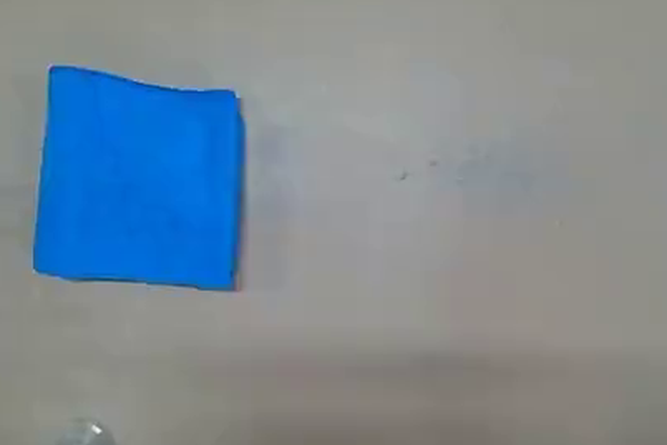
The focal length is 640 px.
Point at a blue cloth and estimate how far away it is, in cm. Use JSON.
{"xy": [141, 173], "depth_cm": 60.0}
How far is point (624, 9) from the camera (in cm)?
61.4
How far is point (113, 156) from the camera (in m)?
0.60
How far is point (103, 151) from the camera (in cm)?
59.5
